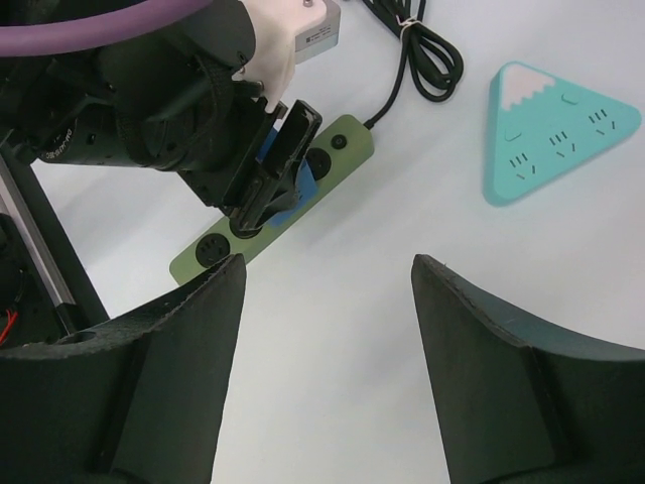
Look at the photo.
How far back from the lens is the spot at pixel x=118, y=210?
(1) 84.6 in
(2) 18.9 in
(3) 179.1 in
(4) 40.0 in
2
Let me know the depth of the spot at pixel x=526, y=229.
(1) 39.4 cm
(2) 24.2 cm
1
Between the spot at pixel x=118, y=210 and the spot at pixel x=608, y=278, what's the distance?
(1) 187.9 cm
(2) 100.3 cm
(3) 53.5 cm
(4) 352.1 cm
3
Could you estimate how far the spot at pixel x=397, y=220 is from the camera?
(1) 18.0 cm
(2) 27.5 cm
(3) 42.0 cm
3
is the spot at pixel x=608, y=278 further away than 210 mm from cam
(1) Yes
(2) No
1
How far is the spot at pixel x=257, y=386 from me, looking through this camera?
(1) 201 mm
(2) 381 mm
2
